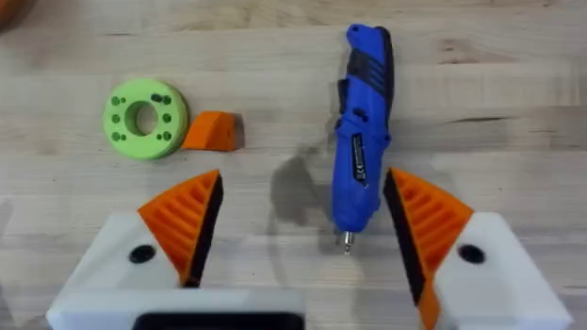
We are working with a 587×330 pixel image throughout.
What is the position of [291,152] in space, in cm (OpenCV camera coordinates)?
(-0.2, -1.4, 37.5)

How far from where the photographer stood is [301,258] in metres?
0.377

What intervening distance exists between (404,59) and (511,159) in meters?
0.151

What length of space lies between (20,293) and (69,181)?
14.8cm

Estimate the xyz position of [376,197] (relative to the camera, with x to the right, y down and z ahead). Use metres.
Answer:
(0.080, 0.031, 0.330)

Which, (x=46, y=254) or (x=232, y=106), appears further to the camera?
(x=46, y=254)

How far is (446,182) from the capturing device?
0.359 m

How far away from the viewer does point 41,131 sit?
1.329 ft

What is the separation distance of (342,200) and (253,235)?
4.46 inches

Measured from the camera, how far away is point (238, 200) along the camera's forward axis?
382 millimetres

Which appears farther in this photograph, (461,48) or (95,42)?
(95,42)

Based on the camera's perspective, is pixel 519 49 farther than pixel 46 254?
No

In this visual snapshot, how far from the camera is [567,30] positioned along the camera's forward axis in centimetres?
34.3

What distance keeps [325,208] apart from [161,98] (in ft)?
0.692

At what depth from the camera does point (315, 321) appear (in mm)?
377

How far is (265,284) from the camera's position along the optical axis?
0.381 metres

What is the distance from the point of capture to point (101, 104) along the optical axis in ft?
1.301

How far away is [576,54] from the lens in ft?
1.124

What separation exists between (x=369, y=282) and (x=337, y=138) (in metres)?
0.161

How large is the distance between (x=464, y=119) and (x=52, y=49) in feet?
1.537

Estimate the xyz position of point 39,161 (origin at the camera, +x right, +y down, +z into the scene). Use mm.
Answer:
(-297, -4, 406)
